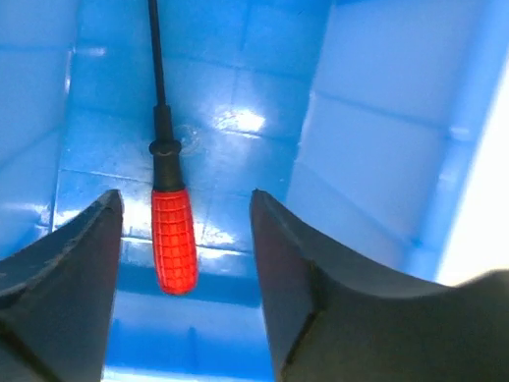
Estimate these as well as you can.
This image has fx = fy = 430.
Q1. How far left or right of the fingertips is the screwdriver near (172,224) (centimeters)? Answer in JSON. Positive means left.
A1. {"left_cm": 0.9}

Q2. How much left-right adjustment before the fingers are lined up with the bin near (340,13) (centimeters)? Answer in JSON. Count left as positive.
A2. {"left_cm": -7.3}

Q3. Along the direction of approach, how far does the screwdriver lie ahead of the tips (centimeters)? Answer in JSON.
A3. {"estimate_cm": 2.9}

